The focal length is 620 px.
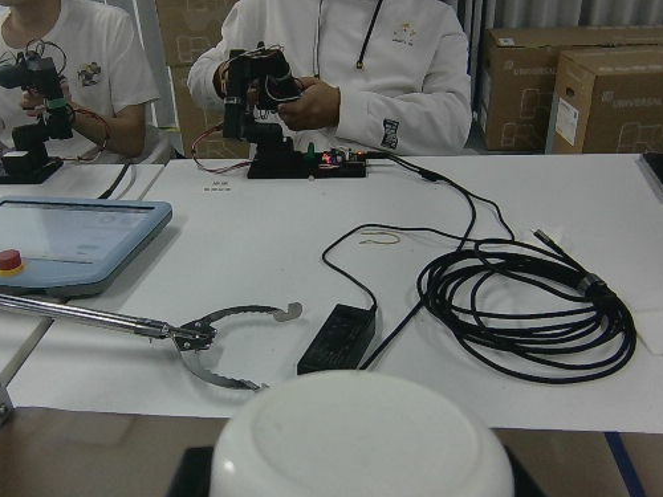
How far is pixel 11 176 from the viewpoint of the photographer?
1.043 metres

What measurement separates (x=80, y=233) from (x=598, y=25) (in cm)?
298.2

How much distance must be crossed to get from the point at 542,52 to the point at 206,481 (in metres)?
2.906

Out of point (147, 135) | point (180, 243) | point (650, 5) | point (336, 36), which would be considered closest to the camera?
point (180, 243)

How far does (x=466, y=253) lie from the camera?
0.773 m

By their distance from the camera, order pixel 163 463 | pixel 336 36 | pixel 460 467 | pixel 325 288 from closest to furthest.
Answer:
pixel 460 467, pixel 163 463, pixel 325 288, pixel 336 36

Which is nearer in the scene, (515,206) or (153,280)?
(153,280)

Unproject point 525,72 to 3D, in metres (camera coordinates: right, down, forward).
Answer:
(0.860, -0.783, 2.790)

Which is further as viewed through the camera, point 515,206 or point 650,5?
point 650,5

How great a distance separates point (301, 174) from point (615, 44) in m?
2.250

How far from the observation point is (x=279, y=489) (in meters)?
0.109

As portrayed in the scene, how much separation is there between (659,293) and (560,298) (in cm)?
11.3

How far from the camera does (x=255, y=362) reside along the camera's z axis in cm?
63.2

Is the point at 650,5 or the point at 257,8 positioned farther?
the point at 650,5

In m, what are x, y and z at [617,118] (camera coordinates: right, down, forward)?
(1.092, -0.498, 2.421)

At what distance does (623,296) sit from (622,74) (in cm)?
192.6

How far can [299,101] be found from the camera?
1.158 meters

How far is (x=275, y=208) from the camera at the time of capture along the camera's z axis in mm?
932

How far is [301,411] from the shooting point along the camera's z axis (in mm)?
129

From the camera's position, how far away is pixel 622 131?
244.9cm

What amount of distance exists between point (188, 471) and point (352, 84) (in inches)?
47.34

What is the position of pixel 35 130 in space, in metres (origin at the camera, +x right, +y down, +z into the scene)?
(-0.513, -0.205, 1.045)

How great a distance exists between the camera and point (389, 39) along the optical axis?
50.63 inches
